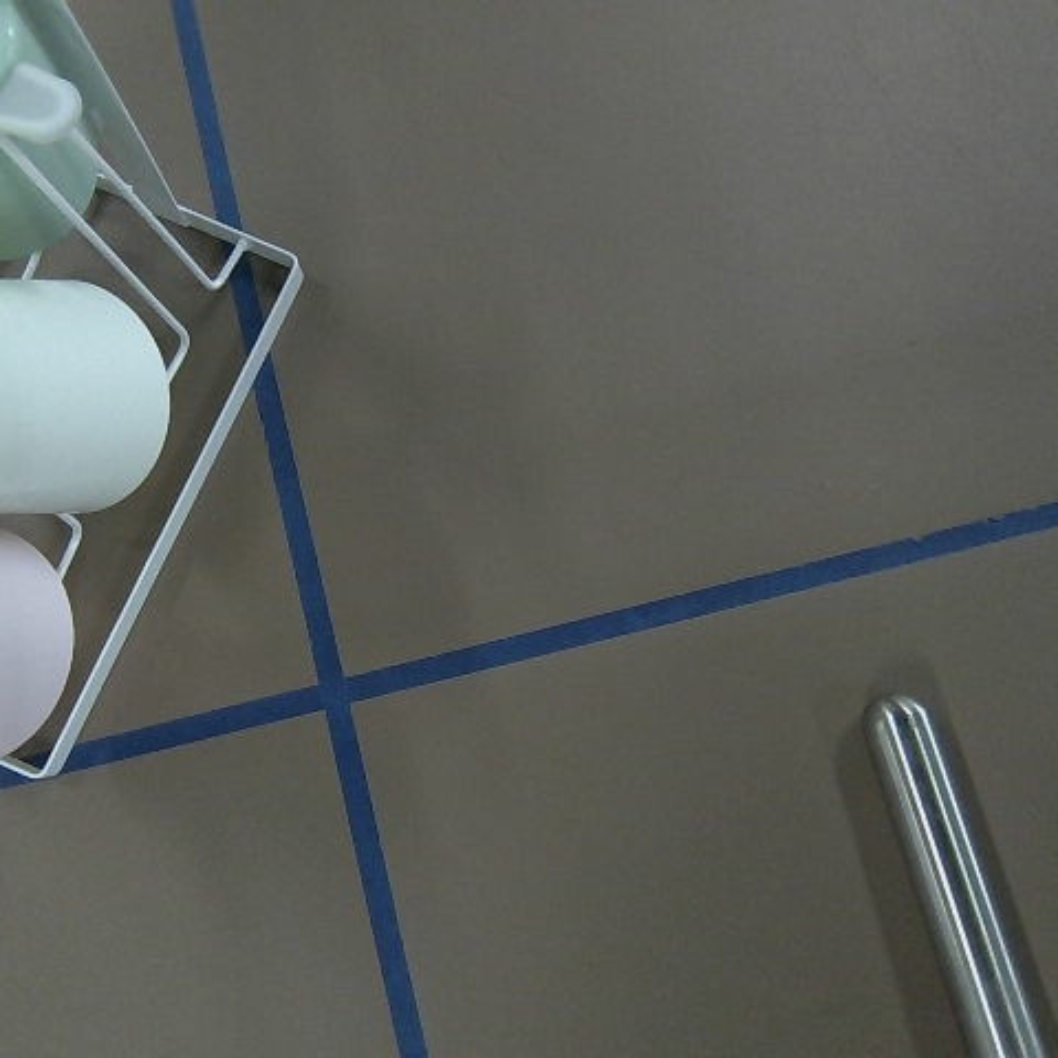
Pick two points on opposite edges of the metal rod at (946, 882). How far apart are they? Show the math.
Real size ≈ 2.6 cm
Edges: (919, 892), (991, 868)
Size in pixels = √((991 - 919)² + (892 - 868)²) = 76 px
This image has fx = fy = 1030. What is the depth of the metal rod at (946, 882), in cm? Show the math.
Distance = focal length × real size / size in pixels = 1030 × 2.6 / 76 = 35.2 cm
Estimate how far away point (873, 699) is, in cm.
38.1
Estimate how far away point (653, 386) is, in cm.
41.2
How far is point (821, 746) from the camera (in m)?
0.384
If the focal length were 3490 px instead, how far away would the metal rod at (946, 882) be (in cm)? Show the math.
Distance = focal length × real size / size in pixels = 3490 × 2.6 / 76 = 119.4 cm
